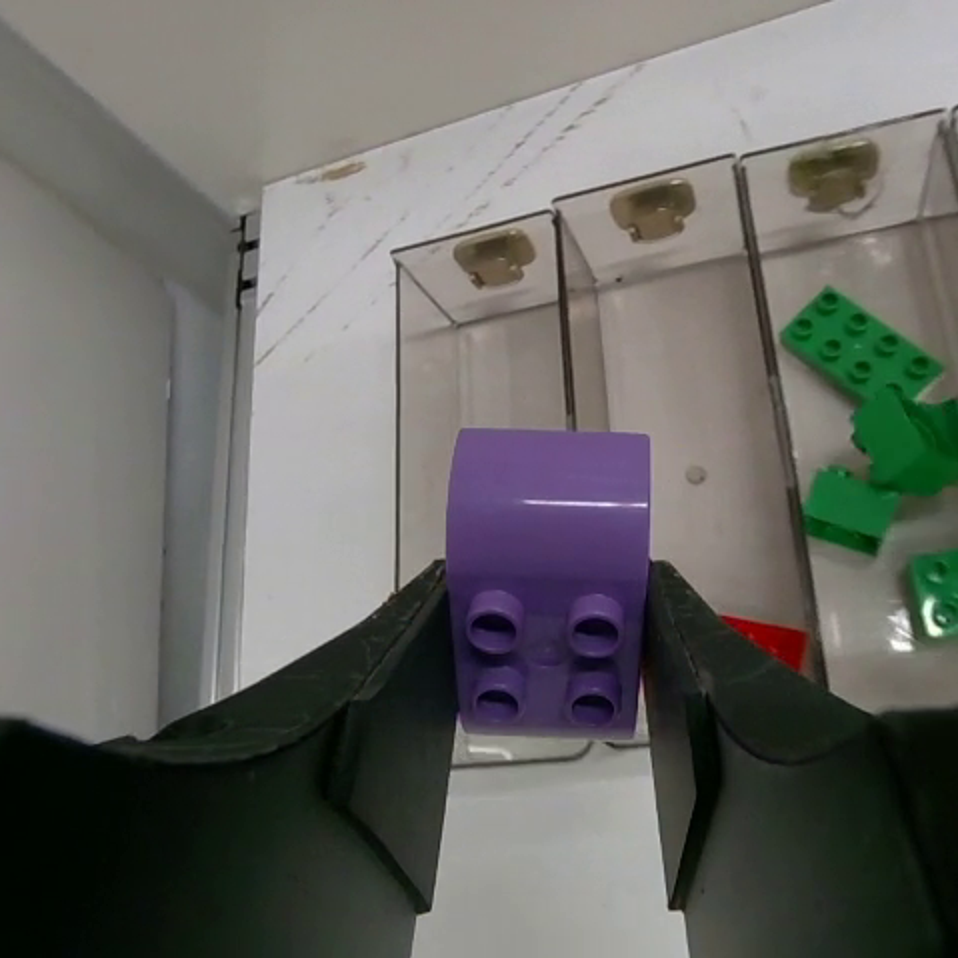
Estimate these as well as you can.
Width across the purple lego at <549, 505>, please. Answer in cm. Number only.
3.1
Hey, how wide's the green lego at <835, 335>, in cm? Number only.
3.2
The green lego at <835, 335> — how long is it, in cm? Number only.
6.2
